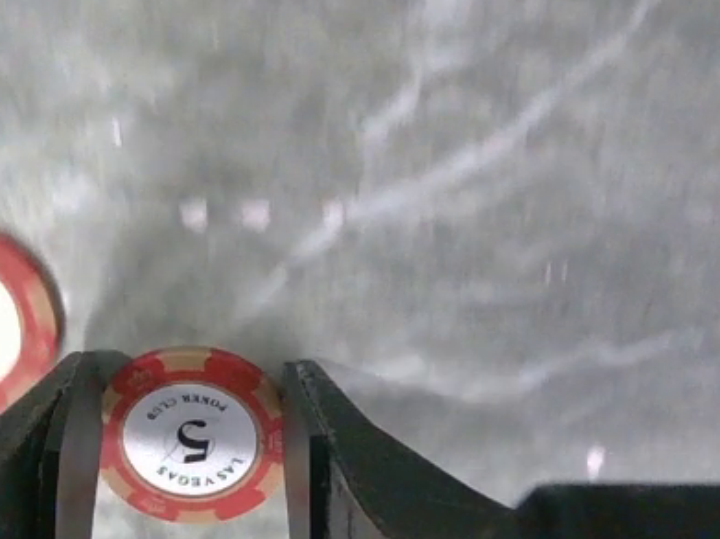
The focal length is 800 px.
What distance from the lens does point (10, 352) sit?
14.1cm

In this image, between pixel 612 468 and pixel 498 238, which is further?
pixel 612 468

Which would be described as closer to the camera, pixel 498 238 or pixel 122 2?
pixel 122 2

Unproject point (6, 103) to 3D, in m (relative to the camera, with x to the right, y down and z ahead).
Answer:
(-0.059, -0.028, 0.125)

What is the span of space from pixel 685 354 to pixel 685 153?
0.04m

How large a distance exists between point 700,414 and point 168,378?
103 millimetres

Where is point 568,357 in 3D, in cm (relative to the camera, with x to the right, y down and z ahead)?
(3.8, 1.7, 15.8)

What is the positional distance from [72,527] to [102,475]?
0.04 meters

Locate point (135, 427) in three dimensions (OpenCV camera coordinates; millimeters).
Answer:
(-42, 30, 145)

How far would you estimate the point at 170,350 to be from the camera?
0.480ft

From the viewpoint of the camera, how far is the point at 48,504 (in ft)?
0.30

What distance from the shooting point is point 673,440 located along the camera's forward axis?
168mm

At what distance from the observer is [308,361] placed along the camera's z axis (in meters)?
0.14

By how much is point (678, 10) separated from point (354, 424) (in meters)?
0.09

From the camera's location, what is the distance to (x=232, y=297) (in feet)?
0.47

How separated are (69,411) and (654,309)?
4.18 inches

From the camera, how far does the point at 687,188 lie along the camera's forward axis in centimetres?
14.7

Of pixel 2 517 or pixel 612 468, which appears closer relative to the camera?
pixel 2 517

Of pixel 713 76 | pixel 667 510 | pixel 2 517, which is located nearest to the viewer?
pixel 667 510

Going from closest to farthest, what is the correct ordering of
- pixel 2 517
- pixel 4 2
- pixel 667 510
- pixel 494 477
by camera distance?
pixel 667 510 < pixel 2 517 < pixel 4 2 < pixel 494 477

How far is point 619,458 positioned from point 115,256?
0.350ft

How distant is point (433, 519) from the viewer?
0.245 feet

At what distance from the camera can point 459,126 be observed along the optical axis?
138mm
